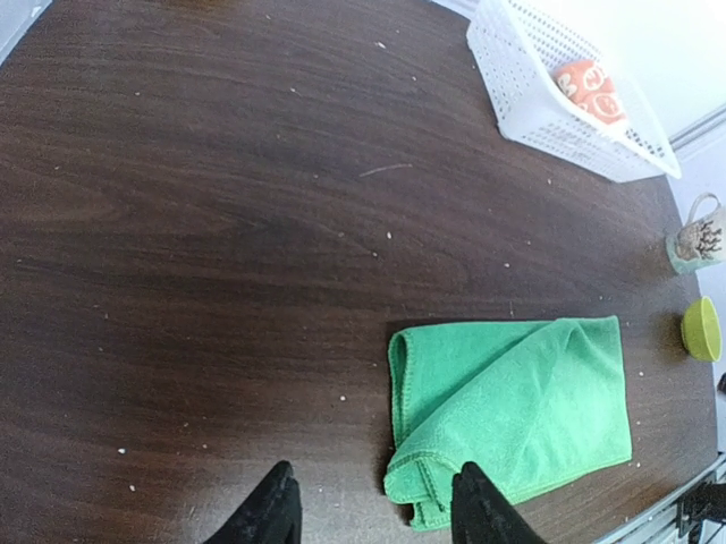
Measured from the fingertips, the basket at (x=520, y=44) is 383mm away.
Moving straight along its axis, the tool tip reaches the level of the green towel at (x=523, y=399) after 162mm.
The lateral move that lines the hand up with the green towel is 122mm right.
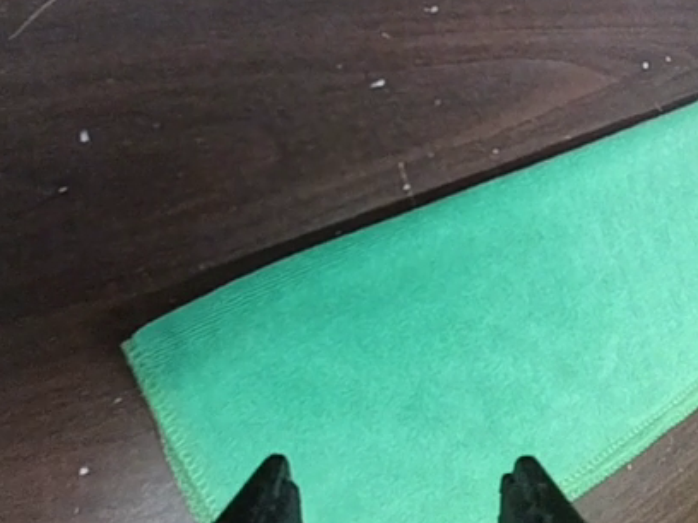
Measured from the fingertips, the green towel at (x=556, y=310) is 166mm away.
